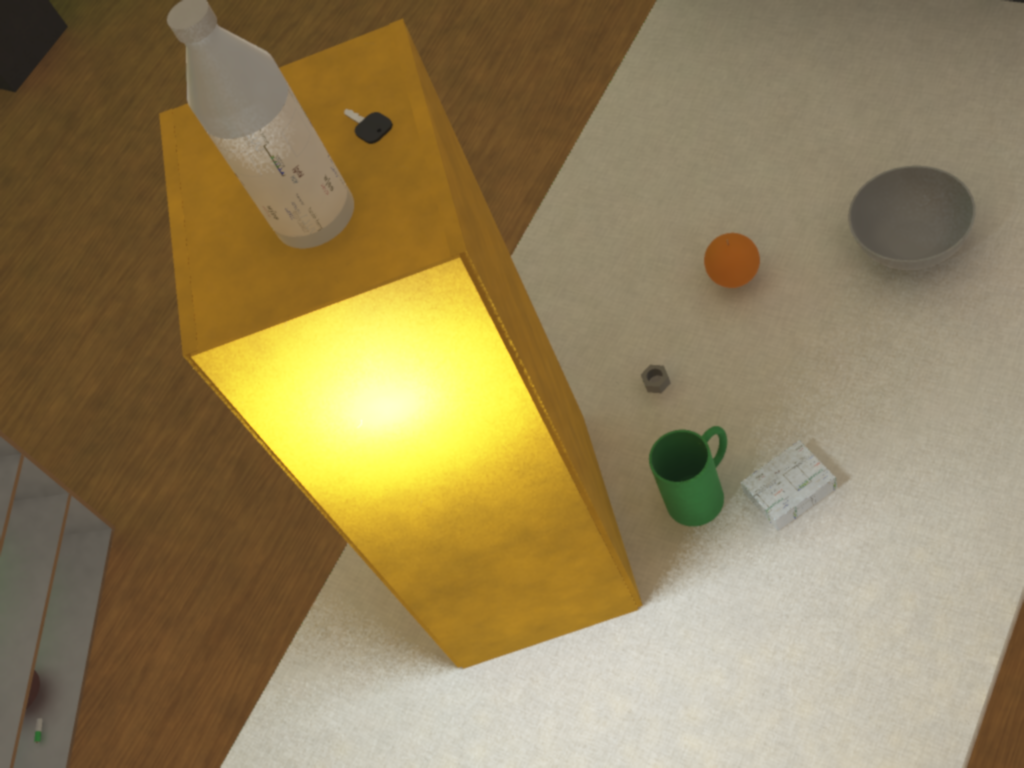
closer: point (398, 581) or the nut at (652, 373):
point (398, 581)
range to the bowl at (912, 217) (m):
1.72
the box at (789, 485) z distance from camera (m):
1.54
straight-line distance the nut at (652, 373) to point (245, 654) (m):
1.11
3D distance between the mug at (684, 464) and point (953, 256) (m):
0.45
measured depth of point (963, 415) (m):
1.56
